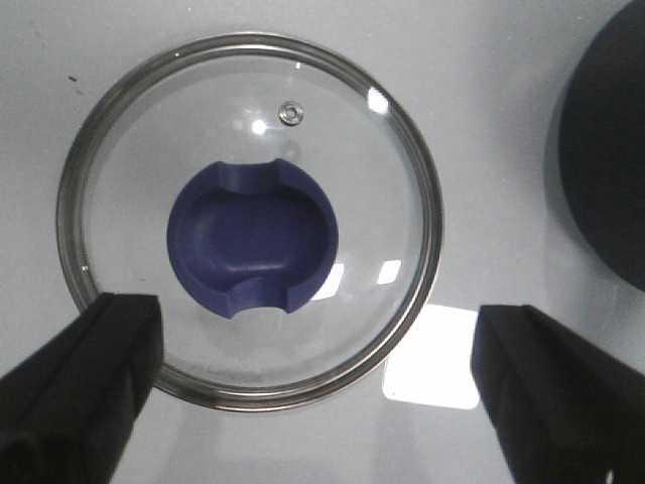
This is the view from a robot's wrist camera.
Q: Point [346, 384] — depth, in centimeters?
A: 23.8
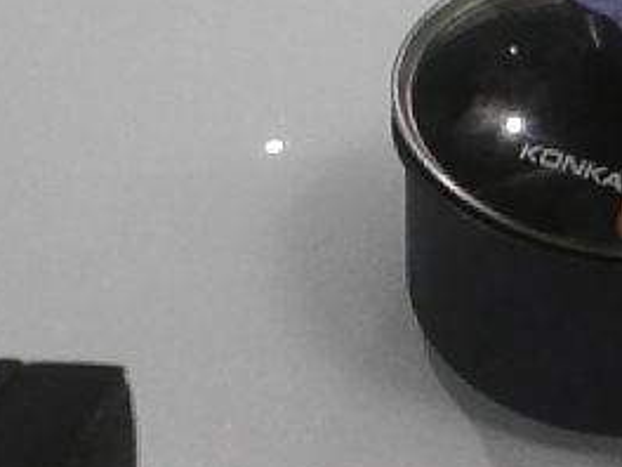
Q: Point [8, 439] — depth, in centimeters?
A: 10.0
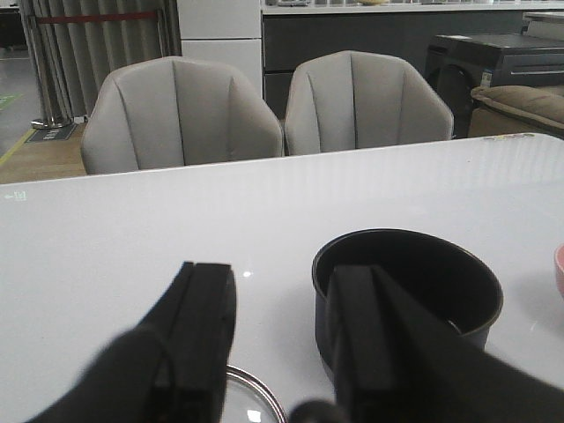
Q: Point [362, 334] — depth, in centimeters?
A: 9.0
